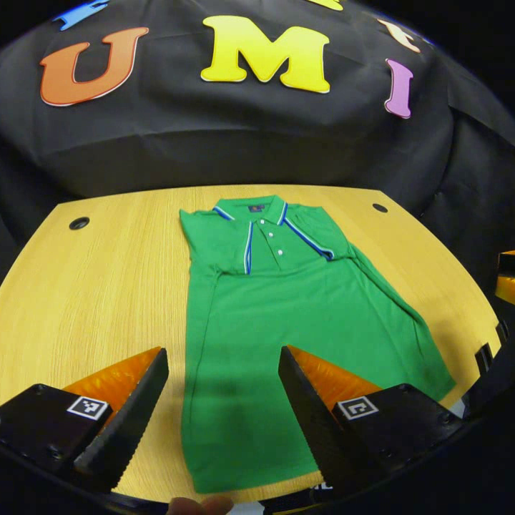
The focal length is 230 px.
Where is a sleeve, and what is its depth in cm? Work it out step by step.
Pixel: (219, 240)
Edge pixels: (186, 238), (249, 246)
Apparent span = sqrt((249 - 186)^2 + (246 - 238)^2) = 64 px
Physical span ≈ 11.3 cm
Distance = focal length * physical span / apparent span = 230 * 11.3 / 64 = 40.6 cm
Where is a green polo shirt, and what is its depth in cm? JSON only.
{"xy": [289, 287], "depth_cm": 32.9}
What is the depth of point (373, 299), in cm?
30.6
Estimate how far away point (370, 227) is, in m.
0.482
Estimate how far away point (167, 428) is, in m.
0.171
